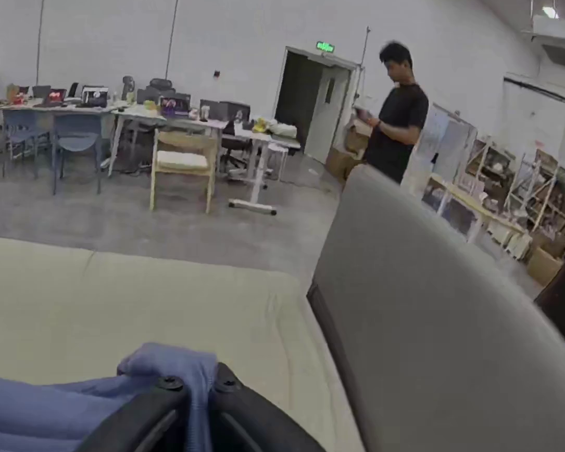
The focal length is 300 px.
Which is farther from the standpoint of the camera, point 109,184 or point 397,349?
point 109,184

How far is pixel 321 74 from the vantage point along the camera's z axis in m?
6.316

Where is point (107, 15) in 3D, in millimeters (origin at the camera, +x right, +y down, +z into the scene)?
(-2794, -3891, 3787)

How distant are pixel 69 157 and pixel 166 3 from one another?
10.798 feet

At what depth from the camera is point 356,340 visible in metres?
0.791

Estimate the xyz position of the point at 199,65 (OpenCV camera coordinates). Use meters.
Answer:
(-1.334, -2.939, 4.763)

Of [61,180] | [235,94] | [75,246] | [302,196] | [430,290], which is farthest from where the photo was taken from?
[235,94]

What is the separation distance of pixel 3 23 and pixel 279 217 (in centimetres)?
636.6

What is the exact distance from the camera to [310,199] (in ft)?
12.987

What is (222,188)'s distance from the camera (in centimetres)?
344.6

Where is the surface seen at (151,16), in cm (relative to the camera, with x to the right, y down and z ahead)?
(-202.6, -380.4, 406.9)

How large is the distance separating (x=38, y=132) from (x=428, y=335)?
350.6 cm

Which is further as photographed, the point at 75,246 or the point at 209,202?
the point at 209,202

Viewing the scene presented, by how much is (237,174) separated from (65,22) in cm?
443.2

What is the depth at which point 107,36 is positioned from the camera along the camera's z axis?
3.964m

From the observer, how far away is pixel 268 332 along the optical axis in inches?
34.80

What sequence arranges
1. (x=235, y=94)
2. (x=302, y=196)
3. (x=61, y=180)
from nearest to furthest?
1. (x=61, y=180)
2. (x=302, y=196)
3. (x=235, y=94)

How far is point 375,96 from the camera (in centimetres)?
596.3

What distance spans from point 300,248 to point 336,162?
11.813 feet

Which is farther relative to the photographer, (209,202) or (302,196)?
(302,196)

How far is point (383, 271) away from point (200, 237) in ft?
5.806

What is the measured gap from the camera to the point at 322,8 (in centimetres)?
485.0

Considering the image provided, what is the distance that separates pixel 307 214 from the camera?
11.245 feet
